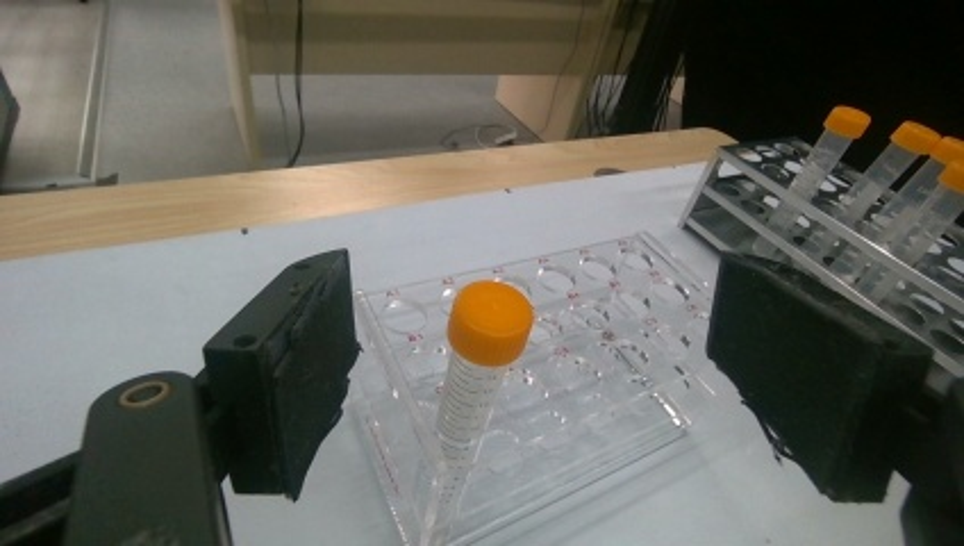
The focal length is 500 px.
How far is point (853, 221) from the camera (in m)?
0.308
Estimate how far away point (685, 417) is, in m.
0.260
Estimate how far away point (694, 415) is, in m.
0.263
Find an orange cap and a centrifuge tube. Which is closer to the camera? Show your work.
Orange cap: pixel (489, 321), depth: about 12.0 cm
Centrifuge tube: pixel (844, 123), depth: about 29.2 cm
Compare the depths: 12.0 < 29.2
Closer: orange cap
